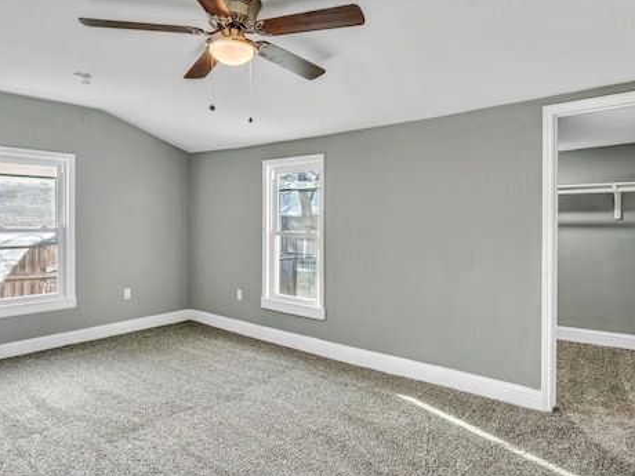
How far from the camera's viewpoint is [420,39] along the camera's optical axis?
2529mm

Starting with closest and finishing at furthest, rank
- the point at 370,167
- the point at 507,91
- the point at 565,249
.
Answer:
the point at 507,91, the point at 370,167, the point at 565,249

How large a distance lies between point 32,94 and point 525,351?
473cm

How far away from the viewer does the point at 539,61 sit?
257 centimetres

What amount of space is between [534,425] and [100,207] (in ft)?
14.7

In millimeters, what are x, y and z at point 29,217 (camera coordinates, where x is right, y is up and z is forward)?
(-2797, 202, 4383)

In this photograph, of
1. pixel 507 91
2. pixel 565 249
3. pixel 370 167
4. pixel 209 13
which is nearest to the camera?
pixel 209 13

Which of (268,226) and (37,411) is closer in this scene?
(37,411)

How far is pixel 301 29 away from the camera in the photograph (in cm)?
198

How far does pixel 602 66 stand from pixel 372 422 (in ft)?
8.41

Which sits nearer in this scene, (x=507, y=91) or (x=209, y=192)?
(x=507, y=91)

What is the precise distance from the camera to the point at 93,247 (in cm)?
479

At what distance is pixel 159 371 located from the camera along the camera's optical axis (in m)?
3.85

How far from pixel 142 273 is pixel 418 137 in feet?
11.5

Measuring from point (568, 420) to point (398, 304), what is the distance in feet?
4.77

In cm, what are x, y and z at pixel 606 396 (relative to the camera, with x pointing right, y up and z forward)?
(215, -118, 326)

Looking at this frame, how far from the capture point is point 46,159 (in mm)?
4411

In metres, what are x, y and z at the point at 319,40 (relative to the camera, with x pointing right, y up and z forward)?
(0.01, 1.17, 2.63)

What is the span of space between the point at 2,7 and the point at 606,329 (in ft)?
18.5

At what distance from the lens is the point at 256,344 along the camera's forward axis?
4681 mm

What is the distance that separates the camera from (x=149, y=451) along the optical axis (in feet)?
8.31

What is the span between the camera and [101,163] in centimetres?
479

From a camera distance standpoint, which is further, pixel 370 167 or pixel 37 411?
pixel 370 167
